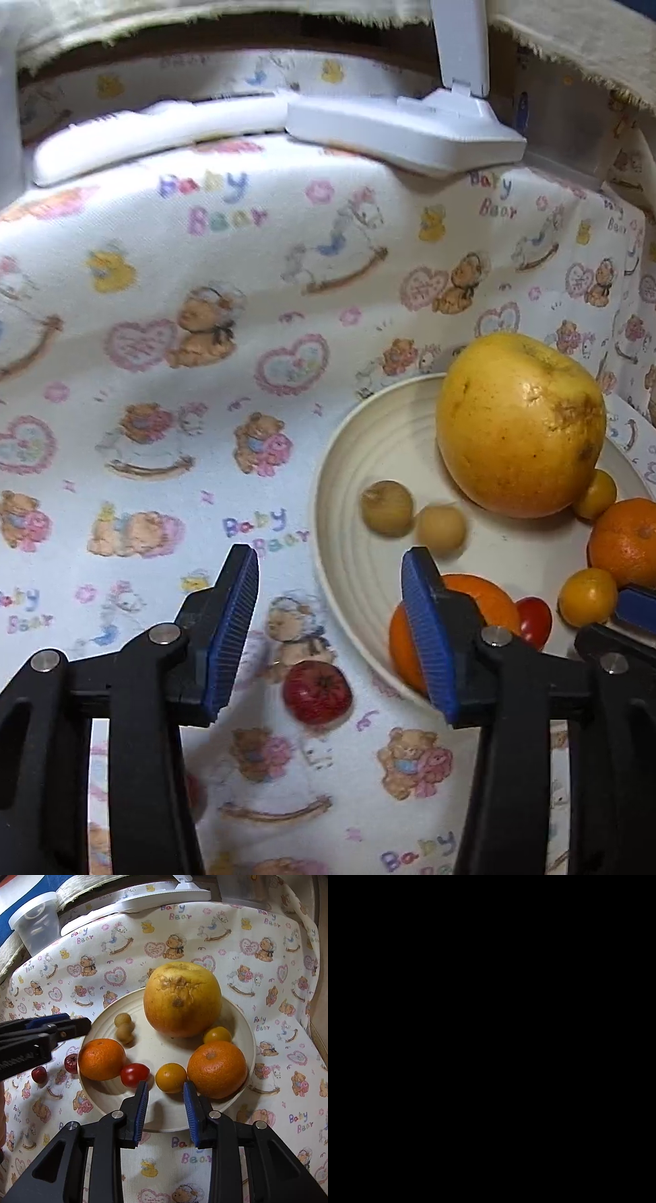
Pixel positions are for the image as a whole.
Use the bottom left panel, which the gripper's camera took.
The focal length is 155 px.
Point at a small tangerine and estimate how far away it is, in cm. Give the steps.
Position in the image: (171, 1077)
Edge pixels: (164, 1092), (176, 1063)
Apparent size = sqrt((176 - 164)^2 + (1092 - 1063)^2) = 31 px
True size: about 2.6 cm
Distance from the camera = focal length * true size / apparent size = 155 * 2.6 / 31 = 13.0 cm
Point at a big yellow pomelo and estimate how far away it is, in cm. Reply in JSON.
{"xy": [182, 999], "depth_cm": 12.9}
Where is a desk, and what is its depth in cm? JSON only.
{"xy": [292, 1032], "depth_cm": 19.2}
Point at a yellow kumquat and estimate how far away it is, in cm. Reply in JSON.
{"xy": [217, 1035], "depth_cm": 14.4}
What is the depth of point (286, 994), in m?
0.193
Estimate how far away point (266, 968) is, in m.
0.165
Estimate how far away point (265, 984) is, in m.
0.176
